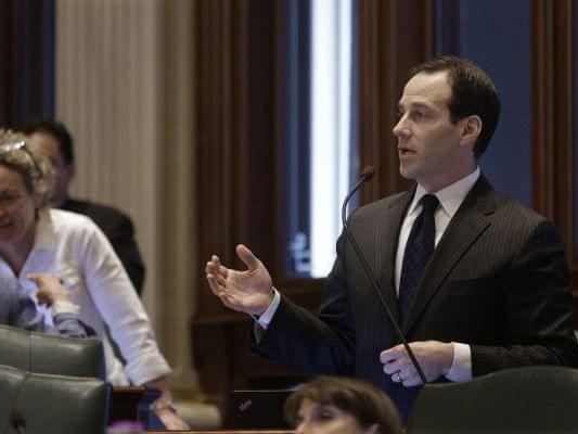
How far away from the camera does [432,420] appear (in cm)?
573

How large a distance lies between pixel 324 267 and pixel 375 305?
21.4 feet

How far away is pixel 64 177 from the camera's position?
13053 mm

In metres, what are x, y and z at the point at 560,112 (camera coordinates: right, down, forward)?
(0.96, -0.37, 11.24)

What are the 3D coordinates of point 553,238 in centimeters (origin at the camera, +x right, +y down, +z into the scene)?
(61, 5, 733)

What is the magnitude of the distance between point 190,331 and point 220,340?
413mm

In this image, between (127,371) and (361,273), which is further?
(127,371)

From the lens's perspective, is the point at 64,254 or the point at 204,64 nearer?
the point at 64,254

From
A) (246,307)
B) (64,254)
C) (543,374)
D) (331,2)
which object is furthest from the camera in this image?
(331,2)

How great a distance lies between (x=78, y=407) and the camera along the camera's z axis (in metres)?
6.77

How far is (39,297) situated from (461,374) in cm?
319

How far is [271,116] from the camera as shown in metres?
14.6

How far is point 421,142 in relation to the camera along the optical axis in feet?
24.7

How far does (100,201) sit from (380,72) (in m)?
2.89

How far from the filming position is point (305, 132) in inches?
567

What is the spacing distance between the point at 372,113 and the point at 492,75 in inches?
46.1

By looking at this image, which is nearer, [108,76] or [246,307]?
[246,307]

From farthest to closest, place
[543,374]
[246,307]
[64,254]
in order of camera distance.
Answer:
1. [64,254]
2. [246,307]
3. [543,374]

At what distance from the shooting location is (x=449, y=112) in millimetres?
7599

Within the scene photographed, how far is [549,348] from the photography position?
713 centimetres

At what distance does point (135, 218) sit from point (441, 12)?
3.19m

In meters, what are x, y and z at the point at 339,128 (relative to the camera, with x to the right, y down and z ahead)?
(0.22, -0.39, 13.91)

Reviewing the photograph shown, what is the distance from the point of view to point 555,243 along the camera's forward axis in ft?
24.1
